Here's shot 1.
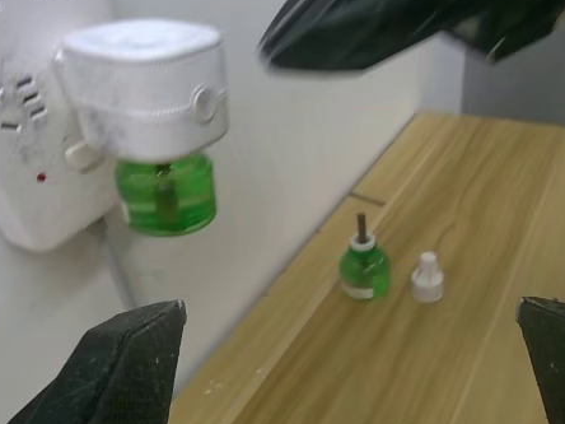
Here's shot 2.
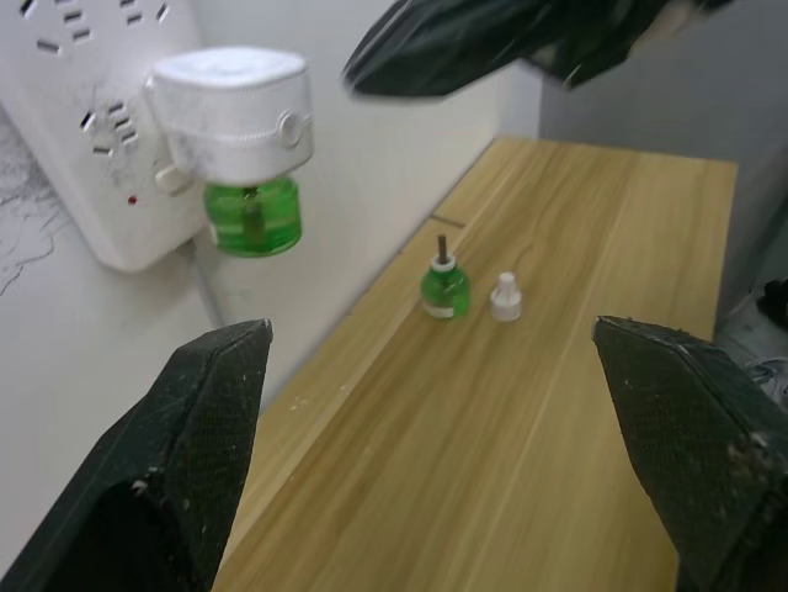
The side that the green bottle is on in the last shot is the left.
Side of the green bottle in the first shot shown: left.
